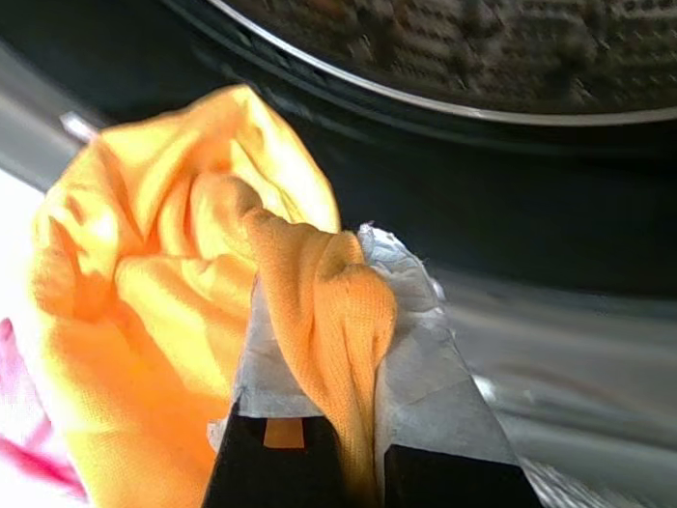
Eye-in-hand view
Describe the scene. A gripper with grey-covered fingertips is holding a bunched-up orange cloth. Behind it is what looks like the opening of a washing machine or dryer, with a dark rim and a metal drum full of holes. Something pink is partly visible at the left edge against a bright white area.
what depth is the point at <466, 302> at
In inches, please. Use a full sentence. The point at <466, 302> sits 15.4 in from the camera.
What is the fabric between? Part of the orange fabric is between the two grey-tipped jaws of the gripper.
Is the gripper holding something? Yes, the gripper's jaws are pinching a piece of cloth.
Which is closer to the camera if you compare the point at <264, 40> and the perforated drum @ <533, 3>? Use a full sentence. The point at <264, 40> and the perforated drum @ <533, 3> differ in depth, and the closer of them is the point at <264, 40>.
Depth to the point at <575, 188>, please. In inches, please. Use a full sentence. Judging by eye, the point at <575, 188> is 13.0 in from the camera.
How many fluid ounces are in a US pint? There are 16 US fluid ounces in a US pint.
